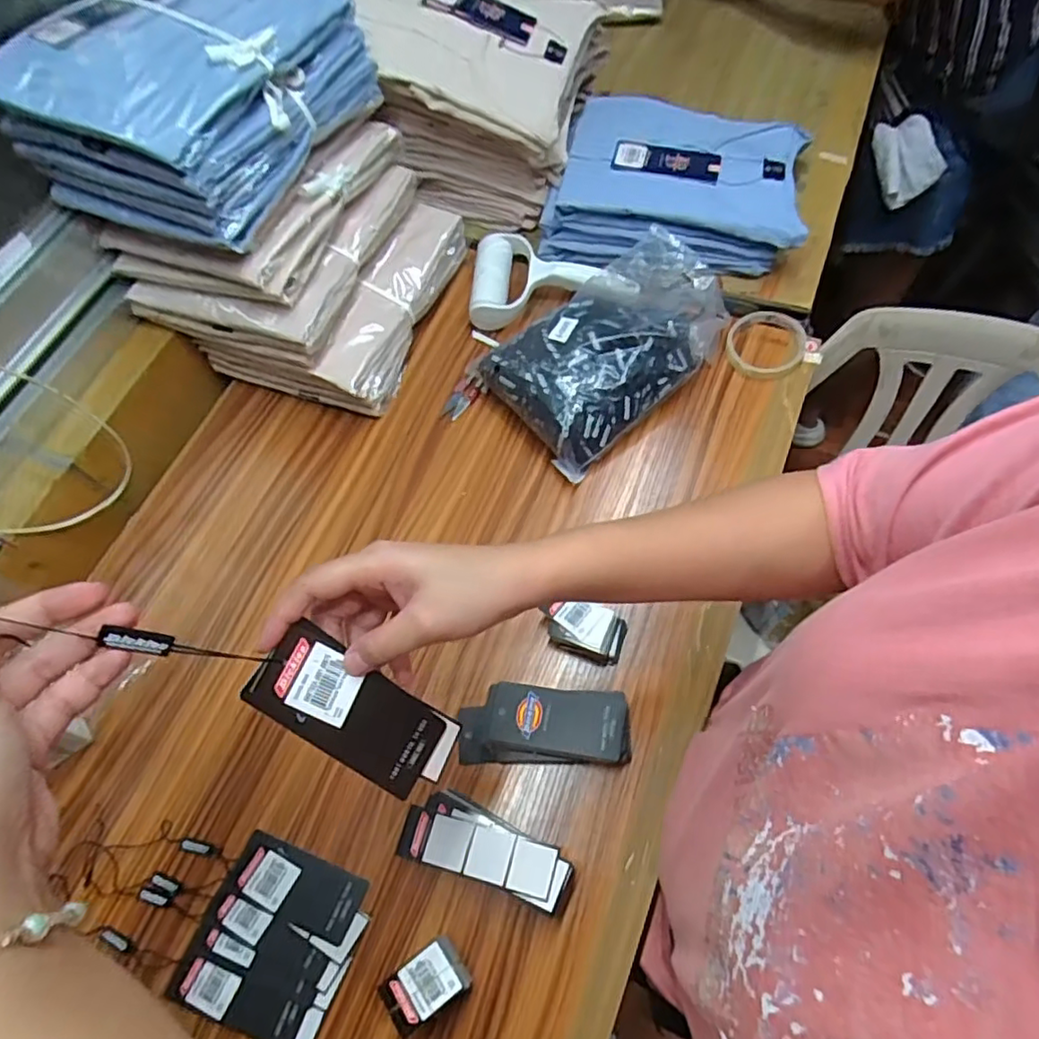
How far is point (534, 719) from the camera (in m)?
0.500
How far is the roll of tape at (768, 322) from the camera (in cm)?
67.3
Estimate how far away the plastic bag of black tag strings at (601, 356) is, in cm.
65.3
